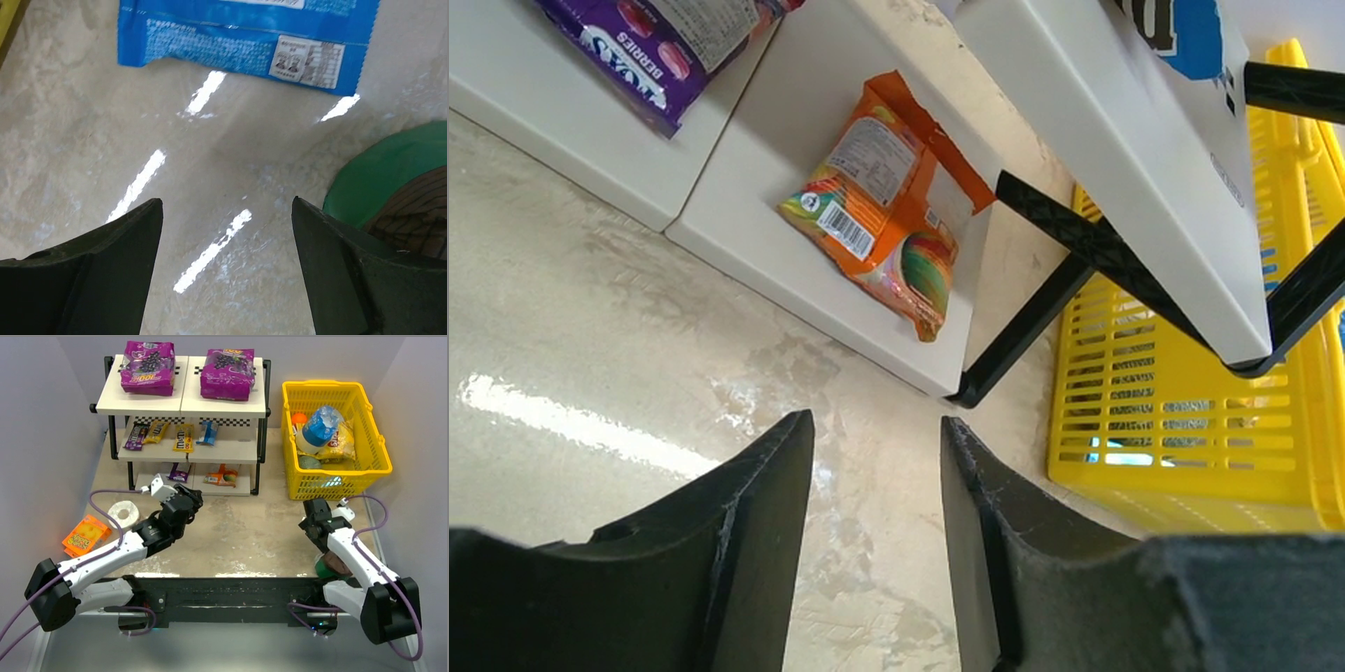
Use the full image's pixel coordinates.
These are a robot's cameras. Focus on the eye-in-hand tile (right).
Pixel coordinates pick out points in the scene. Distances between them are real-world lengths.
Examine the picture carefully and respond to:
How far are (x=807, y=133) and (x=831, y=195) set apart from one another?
2.43 inches

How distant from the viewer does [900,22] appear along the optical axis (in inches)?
18.95

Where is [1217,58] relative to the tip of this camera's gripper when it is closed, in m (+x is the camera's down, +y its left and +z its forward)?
(-0.121, -0.116, 0.038)

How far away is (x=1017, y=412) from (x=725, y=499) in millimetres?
441

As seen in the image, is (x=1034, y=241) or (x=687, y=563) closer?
(x=687, y=563)

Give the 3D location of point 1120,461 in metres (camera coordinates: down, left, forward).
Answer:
(0.102, -0.181, 0.460)

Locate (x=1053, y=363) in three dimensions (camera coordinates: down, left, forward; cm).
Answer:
(2.4, -15.2, 56.4)

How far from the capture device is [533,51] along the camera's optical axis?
24.8 cm

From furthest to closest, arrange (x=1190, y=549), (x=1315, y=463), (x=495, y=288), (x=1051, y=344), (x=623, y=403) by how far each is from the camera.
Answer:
(x=1051, y=344) > (x=1315, y=463) > (x=623, y=403) > (x=495, y=288) > (x=1190, y=549)

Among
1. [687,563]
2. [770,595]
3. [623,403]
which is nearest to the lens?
[687,563]

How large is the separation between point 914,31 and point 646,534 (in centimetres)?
52.4

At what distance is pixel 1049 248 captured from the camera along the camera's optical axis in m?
0.60

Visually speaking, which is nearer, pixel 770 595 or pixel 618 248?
pixel 770 595

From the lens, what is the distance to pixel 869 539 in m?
0.37

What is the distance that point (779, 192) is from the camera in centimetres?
32.9

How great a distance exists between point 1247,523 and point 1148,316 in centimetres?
18.9

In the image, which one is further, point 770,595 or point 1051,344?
point 1051,344

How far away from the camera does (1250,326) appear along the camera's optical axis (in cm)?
25.3

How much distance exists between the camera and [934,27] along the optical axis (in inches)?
20.38

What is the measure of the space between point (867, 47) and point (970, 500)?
1.324 feet

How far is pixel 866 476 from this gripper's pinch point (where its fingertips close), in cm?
23.6

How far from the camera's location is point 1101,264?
388mm

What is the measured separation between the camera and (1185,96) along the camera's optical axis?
0.27 metres

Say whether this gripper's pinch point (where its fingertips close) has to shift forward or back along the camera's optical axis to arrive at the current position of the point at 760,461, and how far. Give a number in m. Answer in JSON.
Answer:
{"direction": "back", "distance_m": 0.040}

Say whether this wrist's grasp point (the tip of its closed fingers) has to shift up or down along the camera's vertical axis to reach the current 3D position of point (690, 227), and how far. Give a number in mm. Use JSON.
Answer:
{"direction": "up", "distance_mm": 84}

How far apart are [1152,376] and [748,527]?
446 millimetres

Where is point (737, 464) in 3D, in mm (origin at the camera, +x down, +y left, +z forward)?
(24, 33, 106)
